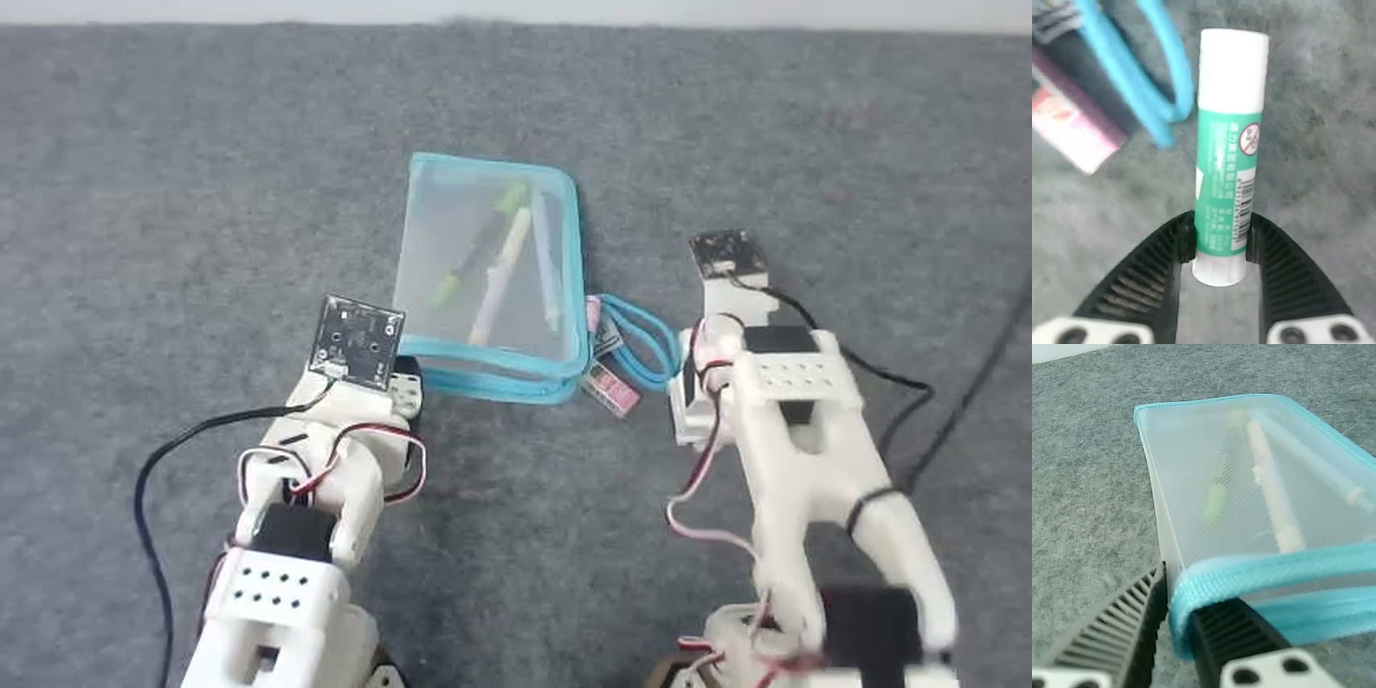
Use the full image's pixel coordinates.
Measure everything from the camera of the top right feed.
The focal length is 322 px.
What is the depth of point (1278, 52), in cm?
12.3
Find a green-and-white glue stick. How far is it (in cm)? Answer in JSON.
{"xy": [1227, 144], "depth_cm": 10.2}
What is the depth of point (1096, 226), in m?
0.148
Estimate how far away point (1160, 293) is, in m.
0.088
